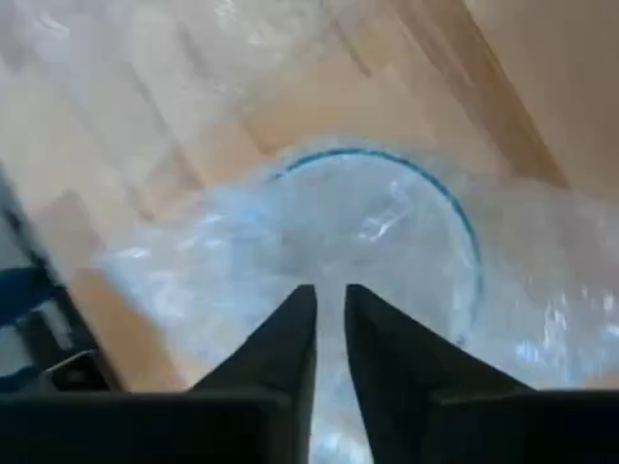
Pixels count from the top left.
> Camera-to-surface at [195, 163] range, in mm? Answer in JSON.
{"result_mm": 268}
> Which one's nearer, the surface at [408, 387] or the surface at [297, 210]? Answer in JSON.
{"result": "surface at [408, 387]"}
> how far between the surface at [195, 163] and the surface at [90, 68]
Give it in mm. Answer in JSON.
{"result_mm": 100}
